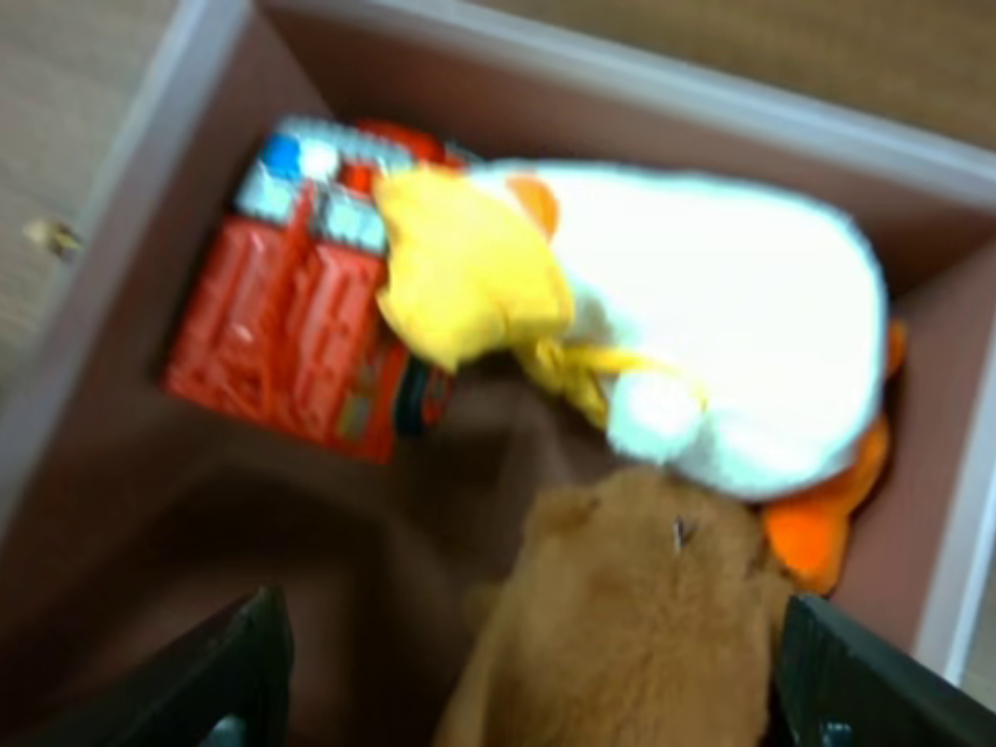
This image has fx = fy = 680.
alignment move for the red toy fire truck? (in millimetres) left by 58 millimeters and up by 10 millimeters
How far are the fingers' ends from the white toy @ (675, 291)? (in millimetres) 81 millimeters
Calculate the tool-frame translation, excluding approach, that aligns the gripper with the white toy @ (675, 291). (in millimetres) right by 28 millimeters and up by 25 millimeters
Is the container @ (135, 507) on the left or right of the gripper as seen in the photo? left
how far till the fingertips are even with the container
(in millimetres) 76 millimeters
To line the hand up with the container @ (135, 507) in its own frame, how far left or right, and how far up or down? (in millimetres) left by 111 millimeters and down by 37 millimeters
